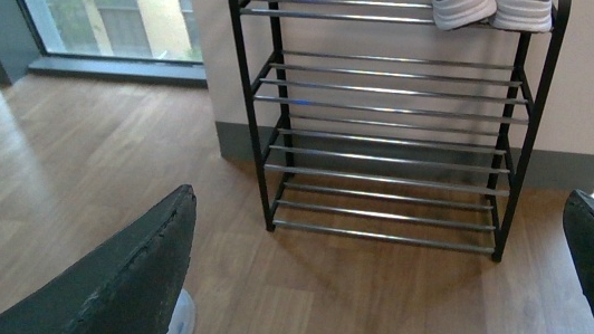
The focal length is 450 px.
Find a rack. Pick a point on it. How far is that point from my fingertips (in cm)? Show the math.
Where the fingertips would meet: pixel (379, 201), depth ≈ 10.0 cm
Rack: pixel (444, 197), depth ≈ 97.8 cm
Ahead = object depth - fingertip depth = 97.8 - 10.0 = 87.8 cm
Right of the fingertips ≈ 21.4 cm
Down from the fingertips ≈ 18.9 cm
Total distance = √(ahead² + right² + down²) = √(87.8² + 21.4² + 18.9²) = 92.3 cm
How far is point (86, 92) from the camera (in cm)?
148.6
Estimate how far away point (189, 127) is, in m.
1.289
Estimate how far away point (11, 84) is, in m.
1.545
